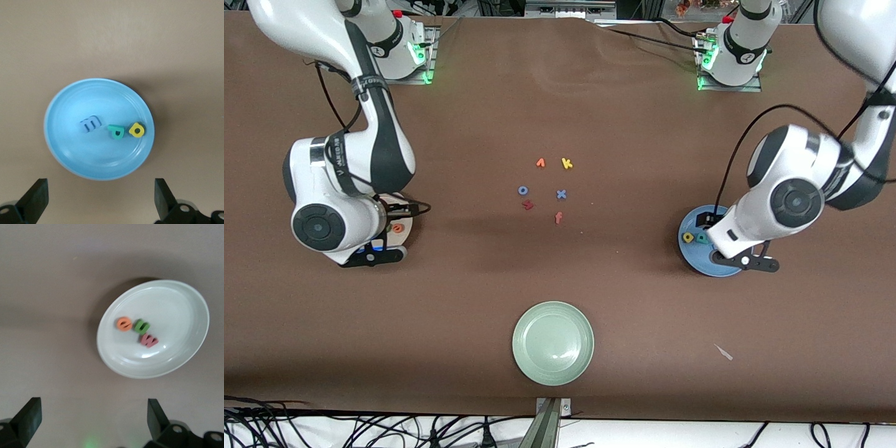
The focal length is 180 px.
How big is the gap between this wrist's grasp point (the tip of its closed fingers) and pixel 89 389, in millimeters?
255

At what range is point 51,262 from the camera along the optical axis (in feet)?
0.852

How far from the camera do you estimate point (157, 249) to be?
268 millimetres

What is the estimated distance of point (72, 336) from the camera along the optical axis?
32.9 cm

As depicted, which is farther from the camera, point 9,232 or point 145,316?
point 145,316

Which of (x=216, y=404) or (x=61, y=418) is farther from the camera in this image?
(x=216, y=404)

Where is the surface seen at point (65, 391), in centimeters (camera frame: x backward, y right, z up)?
(-40.2, -10.3, -12.5)

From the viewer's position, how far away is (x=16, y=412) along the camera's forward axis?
42.1 cm

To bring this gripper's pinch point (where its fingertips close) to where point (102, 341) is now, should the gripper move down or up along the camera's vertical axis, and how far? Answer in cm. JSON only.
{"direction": "up", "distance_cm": 5.0}

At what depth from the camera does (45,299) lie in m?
0.287

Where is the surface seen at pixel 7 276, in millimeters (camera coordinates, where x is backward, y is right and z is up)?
(-263, -155, 88)

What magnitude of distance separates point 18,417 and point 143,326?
250 millimetres

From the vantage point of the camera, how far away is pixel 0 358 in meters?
0.336

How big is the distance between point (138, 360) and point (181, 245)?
0.217 metres

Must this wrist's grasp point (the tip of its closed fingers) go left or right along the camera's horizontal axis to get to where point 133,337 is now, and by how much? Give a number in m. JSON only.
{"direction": "right", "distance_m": 0.054}

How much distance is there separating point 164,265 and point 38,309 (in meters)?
0.213

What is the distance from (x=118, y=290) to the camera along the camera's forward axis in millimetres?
294

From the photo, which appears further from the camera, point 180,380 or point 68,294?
point 180,380

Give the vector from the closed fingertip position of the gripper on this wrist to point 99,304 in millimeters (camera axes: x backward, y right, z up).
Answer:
(-139, -6, 113)

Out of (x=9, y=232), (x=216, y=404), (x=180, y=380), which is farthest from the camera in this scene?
(x=216, y=404)

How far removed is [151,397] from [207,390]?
0.473ft

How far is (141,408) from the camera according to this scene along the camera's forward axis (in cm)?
46.5

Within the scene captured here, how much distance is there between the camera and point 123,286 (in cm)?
29.1

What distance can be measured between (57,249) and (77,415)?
381mm

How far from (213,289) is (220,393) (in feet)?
0.966

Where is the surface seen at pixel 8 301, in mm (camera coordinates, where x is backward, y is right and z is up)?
(-281, -164, 55)

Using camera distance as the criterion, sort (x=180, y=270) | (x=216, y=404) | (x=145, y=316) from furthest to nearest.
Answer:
(x=216, y=404), (x=145, y=316), (x=180, y=270)
